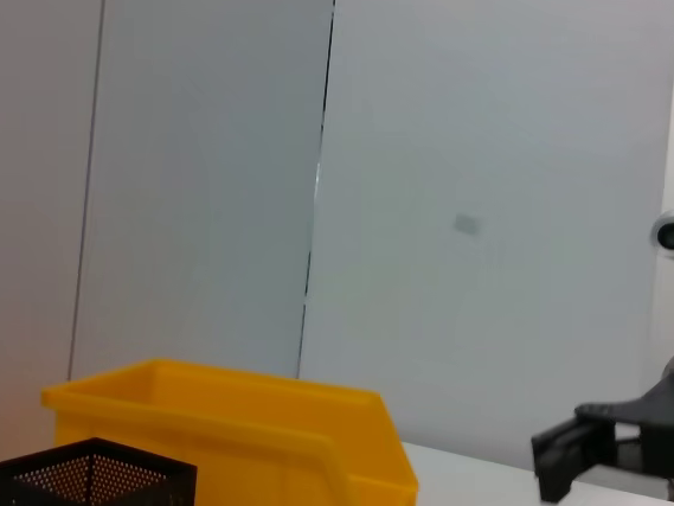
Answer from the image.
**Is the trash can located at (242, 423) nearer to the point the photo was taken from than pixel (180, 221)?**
Yes

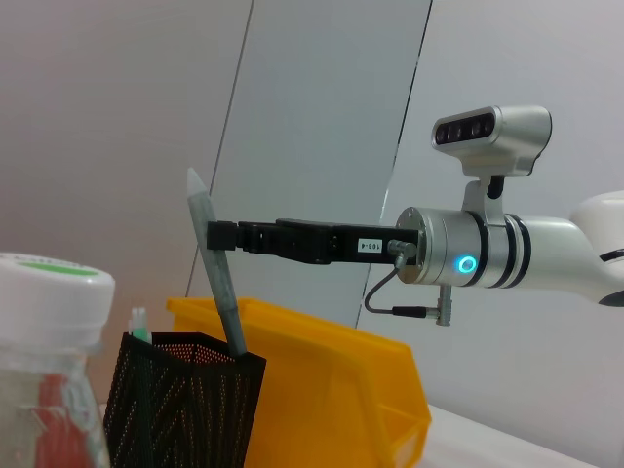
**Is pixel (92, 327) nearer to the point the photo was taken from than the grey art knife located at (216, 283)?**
Yes

